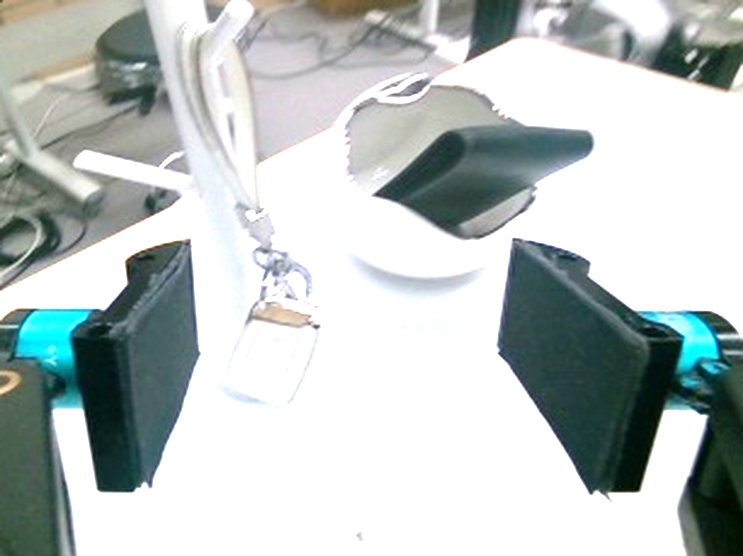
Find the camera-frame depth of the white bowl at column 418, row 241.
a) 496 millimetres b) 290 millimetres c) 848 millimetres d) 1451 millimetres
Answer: b) 290 millimetres
